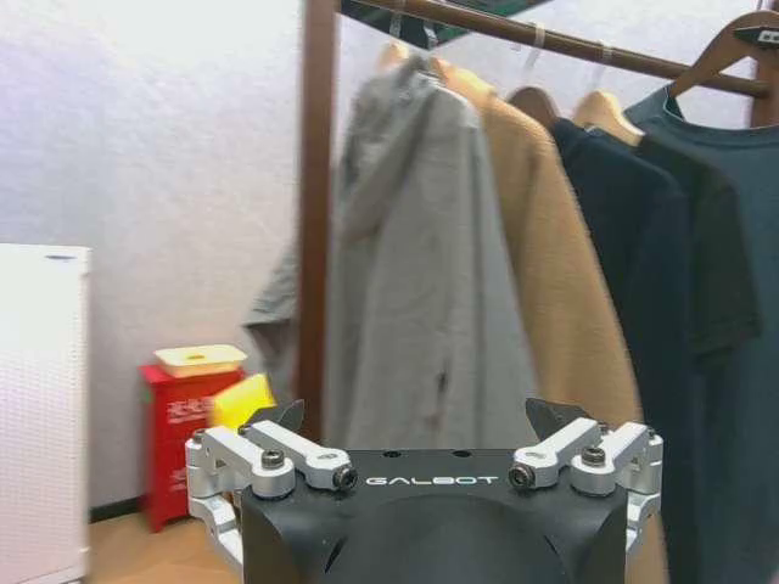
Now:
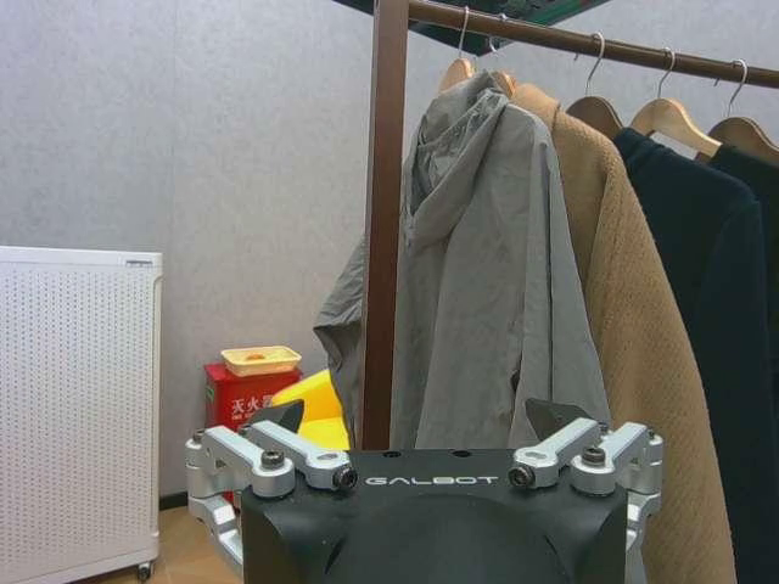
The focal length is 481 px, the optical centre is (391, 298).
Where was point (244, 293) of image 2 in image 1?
[182, 290]
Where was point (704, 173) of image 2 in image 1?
[632, 164]
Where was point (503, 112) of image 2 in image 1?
[434, 96]
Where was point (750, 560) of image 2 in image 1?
[678, 550]
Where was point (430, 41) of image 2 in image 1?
[376, 33]
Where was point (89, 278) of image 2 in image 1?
[0, 274]
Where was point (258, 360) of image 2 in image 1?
[198, 360]
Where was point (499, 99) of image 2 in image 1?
[431, 82]
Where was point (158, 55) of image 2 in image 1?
[82, 33]
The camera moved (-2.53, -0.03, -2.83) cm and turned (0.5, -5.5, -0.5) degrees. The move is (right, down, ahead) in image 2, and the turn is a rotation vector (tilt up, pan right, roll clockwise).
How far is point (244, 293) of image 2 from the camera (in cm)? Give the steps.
Match in image 1: (182, 290)
Lens distortion: small
With the camera's turn undone = (182, 290) rotated by (-0.5, 5.5, 0.5) degrees = (235, 293)
Shift in x = 235 - 244 = -9 px, too small to triangulate
Depth: about 194.7 cm
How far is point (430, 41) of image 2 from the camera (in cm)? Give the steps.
Match in image 1: (376, 33)
Lens distortion: small
With the camera's turn undone = (376, 33) rotated by (-0.5, 5.5, 0.5) degrees = (424, 38)
Shift in x = 424 - 430 = -6 px, too small to triangulate
Depth: about 219.6 cm
